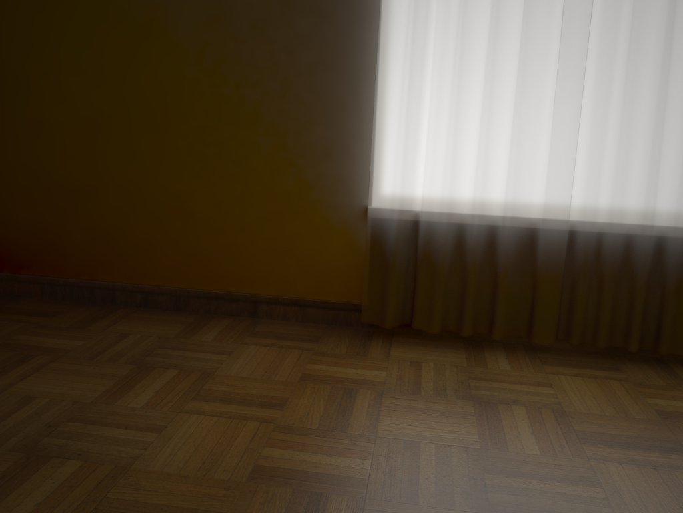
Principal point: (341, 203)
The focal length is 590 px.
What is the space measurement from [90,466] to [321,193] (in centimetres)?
124

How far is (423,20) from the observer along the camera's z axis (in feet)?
6.78

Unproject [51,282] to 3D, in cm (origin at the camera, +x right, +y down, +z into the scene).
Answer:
(-122, 33, 248)

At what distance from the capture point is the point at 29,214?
246 centimetres

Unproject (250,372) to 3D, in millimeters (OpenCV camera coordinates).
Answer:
(-285, 528, 1843)

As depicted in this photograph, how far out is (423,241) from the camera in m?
2.14

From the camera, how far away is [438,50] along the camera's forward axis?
6.76ft

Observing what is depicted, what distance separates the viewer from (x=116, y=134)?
2367mm

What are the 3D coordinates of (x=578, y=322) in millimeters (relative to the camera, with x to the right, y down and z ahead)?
(843, 422, 2095)

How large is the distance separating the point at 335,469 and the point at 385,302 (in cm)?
89

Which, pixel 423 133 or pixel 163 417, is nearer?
pixel 163 417

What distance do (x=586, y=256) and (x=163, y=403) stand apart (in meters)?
1.46

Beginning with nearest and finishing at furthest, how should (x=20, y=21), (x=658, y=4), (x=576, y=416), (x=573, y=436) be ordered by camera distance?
(x=573, y=436)
(x=576, y=416)
(x=658, y=4)
(x=20, y=21)

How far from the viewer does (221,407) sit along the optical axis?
5.28 ft

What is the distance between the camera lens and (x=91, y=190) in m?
2.41

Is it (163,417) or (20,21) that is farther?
(20,21)

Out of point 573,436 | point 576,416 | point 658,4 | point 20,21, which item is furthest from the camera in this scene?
point 20,21

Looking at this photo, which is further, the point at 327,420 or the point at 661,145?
the point at 661,145

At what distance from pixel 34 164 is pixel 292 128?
43.4 inches

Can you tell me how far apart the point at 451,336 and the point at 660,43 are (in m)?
1.25

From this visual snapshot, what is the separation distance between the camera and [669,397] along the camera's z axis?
179 centimetres

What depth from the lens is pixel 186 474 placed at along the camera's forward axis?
4.24ft

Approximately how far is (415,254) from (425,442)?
0.84 meters
